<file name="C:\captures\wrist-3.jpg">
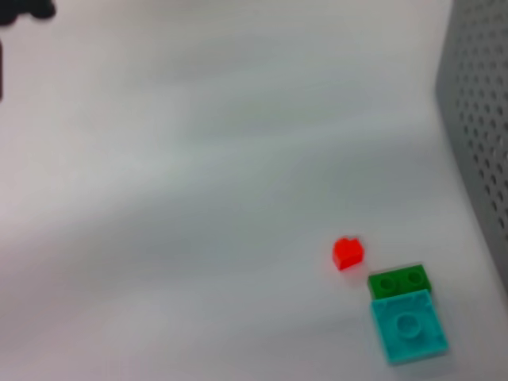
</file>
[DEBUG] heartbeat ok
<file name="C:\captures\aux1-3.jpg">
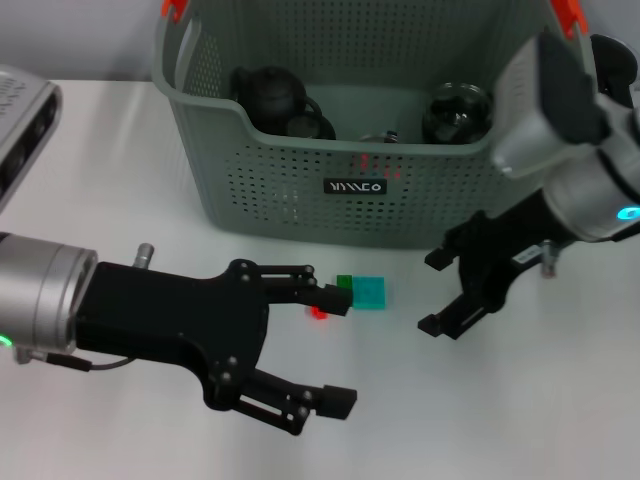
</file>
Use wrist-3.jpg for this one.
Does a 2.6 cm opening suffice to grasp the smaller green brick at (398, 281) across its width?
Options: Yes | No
Yes
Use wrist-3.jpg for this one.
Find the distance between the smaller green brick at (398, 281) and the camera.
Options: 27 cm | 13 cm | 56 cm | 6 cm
27 cm
